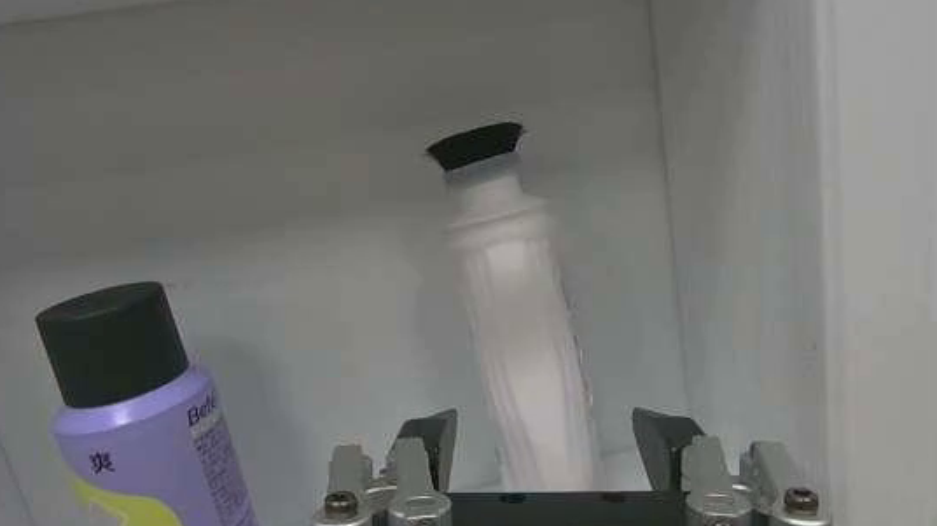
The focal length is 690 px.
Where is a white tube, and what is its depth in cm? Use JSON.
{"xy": [518, 338], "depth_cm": 21.9}
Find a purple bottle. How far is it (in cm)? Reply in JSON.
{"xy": [151, 502], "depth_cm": 19.8}
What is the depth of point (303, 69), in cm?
24.5
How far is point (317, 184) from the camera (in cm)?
25.7
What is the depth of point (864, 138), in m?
0.168
